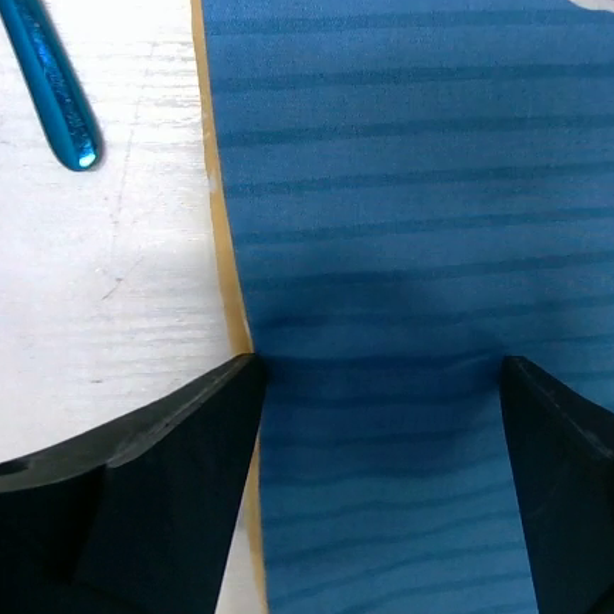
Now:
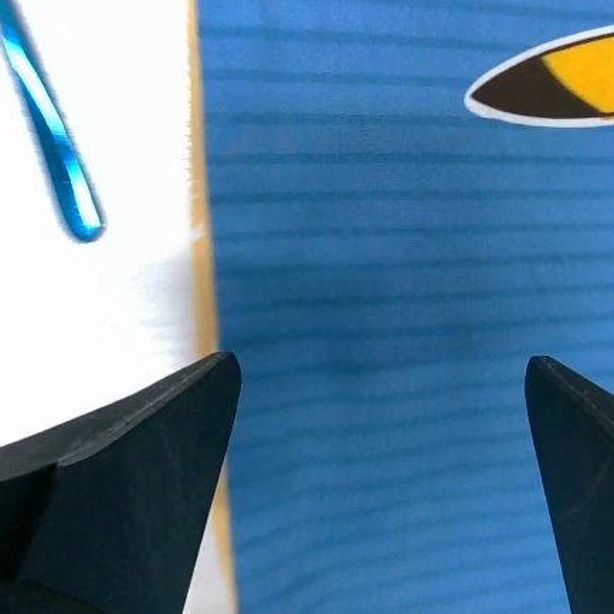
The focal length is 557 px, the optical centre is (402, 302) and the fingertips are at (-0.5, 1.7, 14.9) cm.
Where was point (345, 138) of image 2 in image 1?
[395, 48]
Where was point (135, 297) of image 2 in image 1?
[142, 253]
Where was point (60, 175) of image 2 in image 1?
[48, 102]
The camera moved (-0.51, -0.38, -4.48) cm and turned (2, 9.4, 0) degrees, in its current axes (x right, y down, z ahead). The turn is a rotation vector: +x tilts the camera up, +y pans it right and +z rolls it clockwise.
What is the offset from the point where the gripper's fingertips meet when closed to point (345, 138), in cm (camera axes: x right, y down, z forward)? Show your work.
In image 1: (395, 48)
Lens distortion: small
With the camera's turn undone = (395, 48) rotated by (-2, -9.4, 0) degrees = (303, 67)
Parallax in y = 67 - 138 = -71 px
Pixels from centre = 67 - 302 = -235 px
Depth = (focal length * move down - pixels from centre * move ahead) / parallax = (557 * (-0.38) - (-235) * (-4.48)) / (-71) = (-211.66 - 1052.8) / (-71) = -1264.46 / (-71) = 17.8 cm
Right of the camera = (x - centre x) * depth / focal length = (345 - 402) * 17.8 / 557 = -1.8 cm
Down from the camera = (y - centre y) * depth / focal length = (138 - 302) * 17.8 / 557 = -5.2 cm
From the fingertips = (right, down, depth) - fingertips = (-1.8, -5.2, 17.8) - (-0.5, 1.7, 14.9) = (-1.3, -6.9, 2.9) cm
Is that point where the fingertips would close? no
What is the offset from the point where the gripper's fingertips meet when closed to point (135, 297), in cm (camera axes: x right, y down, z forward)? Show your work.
In image 1: (142, 253)
Lens distortion: small
With the camera's turn undone = (142, 253) rotated by (-2, -9.4, 0) degrees = (21, 269)
Parallax in x = 21 - 135 = -114 px
Pixels from centre = 21 - 402 = -381 px
Depth = (focal length * move right - pixels from centre * move ahead) / parallax = (557 * (-0.51) - (-381) * (-4.48)) / (-114) = (-284.07 - 1706.88) / (-114) = -1990.95 / (-114) = 17.5 cm
Right of the camera = (x - centre x) * depth / focal length = (135 - 402) * 17.5 / 557 = -8.4 cm
Down from the camera = (y - centre y) * depth / focal length = (297 - 302) * 17.5 / 557 = -0.2 cm
From the fingertips = (right, down, depth) - fingertips = (-8.4, -0.2, 17.5) - (-0.5, 1.7, 14.9) = (-7.9, -1.9, 2.6) cm
Is that point where the fingertips would close? no
